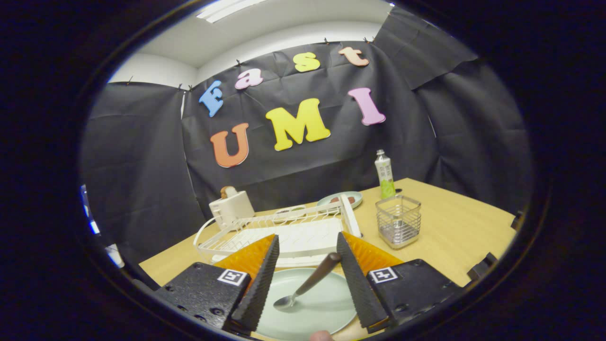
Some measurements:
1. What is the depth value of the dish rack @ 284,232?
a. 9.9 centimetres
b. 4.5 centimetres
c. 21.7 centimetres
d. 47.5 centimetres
d
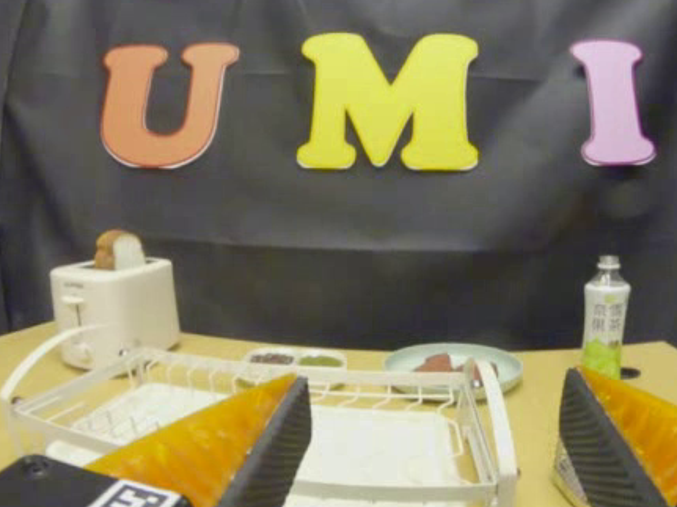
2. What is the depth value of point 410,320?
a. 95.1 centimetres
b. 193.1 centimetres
a
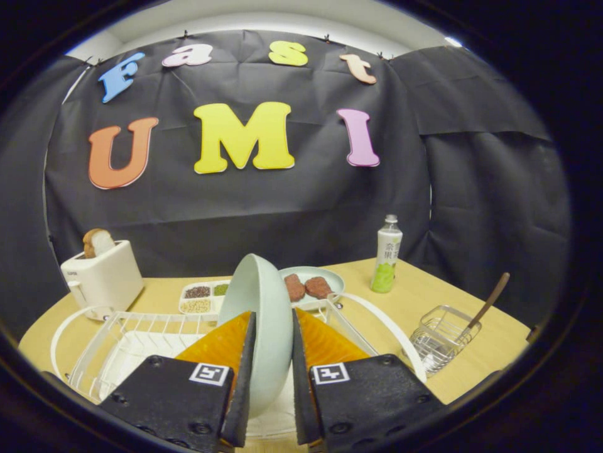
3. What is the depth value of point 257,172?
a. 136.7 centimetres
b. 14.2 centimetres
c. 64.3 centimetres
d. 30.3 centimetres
c
